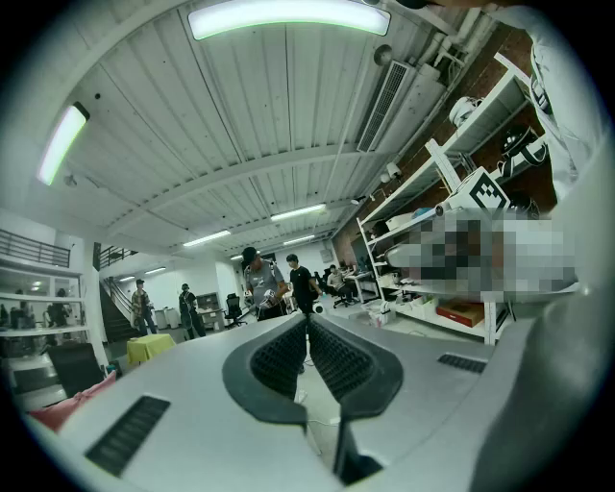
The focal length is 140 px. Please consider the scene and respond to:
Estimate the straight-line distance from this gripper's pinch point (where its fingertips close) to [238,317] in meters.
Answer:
6.363

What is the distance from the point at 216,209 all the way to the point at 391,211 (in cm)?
366.9

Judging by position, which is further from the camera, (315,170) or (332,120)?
(315,170)

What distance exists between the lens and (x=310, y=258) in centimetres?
592.2

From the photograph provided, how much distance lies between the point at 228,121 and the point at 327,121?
1.264 metres

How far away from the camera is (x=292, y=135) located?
5.708ft

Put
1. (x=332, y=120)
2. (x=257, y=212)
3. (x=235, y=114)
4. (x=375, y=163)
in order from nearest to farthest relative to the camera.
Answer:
1. (x=235, y=114)
2. (x=332, y=120)
3. (x=375, y=163)
4. (x=257, y=212)

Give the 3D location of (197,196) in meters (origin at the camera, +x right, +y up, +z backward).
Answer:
(-1.995, 0.855, -2.260)

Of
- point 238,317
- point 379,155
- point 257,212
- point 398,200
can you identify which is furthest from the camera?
point 238,317

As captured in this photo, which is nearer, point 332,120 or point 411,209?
point 332,120

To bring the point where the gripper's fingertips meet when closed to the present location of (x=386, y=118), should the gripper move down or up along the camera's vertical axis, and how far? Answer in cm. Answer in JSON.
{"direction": "up", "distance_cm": 167.3}

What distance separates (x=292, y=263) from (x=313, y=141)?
2.243 meters

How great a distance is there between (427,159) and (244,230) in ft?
14.427

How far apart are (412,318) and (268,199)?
3.722m

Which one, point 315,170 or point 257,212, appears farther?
point 257,212

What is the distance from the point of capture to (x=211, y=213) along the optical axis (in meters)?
2.959

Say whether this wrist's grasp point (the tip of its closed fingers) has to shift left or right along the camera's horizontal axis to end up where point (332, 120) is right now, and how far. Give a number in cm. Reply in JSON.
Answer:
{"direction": "right", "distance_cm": 35.3}

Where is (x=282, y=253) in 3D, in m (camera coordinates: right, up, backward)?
(-0.949, -0.422, -5.782)

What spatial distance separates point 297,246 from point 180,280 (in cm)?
484.4

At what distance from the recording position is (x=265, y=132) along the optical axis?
5.184 ft

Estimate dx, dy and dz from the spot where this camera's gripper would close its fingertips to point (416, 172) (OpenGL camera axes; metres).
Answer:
(1.274, 0.867, -1.237)

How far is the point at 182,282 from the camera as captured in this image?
4.427 meters

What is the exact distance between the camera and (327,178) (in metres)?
2.971

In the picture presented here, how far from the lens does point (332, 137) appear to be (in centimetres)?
195.0

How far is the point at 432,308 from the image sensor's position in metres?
1.528

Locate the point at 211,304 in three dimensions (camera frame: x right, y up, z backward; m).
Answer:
(-3.410, -2.242, -4.536)

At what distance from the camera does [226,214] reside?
10.505ft
